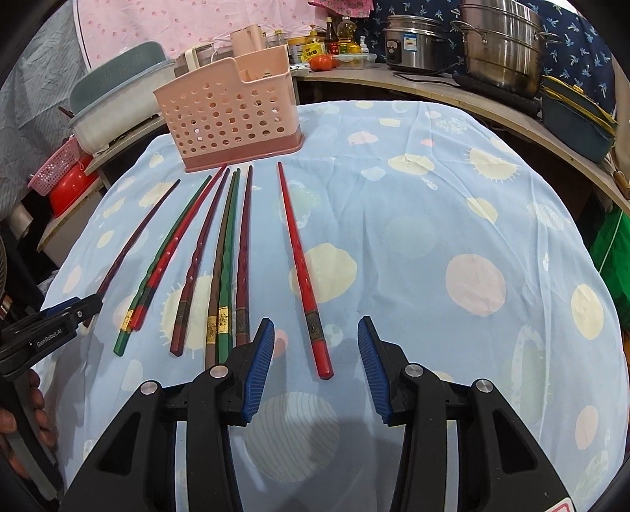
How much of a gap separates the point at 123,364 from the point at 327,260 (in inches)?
6.98

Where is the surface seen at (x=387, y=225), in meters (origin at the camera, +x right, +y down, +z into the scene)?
(0.055, -0.031, 0.182)

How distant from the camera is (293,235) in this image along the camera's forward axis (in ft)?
0.610

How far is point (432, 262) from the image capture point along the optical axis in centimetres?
15.5

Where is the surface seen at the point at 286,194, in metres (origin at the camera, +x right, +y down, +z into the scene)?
(-0.029, -0.067, 0.226)

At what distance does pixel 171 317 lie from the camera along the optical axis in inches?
6.09

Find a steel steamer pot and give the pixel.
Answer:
(500, 43)

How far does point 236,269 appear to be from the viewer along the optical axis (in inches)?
7.04

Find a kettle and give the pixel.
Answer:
[246, 39]

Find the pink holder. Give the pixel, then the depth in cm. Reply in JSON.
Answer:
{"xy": [232, 110], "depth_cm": 24.7}

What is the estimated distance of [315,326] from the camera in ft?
0.452

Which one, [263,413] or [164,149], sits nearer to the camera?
[263,413]

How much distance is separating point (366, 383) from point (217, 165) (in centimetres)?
32.3

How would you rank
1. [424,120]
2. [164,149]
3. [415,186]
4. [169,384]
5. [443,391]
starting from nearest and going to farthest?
[443,391], [169,384], [415,186], [424,120], [164,149]

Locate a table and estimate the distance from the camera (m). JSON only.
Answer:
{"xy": [433, 236], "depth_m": 0.168}

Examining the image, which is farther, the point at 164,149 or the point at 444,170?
the point at 164,149

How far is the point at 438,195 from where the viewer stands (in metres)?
0.194

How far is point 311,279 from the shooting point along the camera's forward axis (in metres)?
0.162

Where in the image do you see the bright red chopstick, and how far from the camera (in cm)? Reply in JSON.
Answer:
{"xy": [301, 268], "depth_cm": 16.6}

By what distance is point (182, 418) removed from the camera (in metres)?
0.061

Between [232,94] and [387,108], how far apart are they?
272 millimetres

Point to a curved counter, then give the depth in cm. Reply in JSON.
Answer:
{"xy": [452, 92], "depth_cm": 43.8}

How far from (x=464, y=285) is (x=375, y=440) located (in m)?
0.109
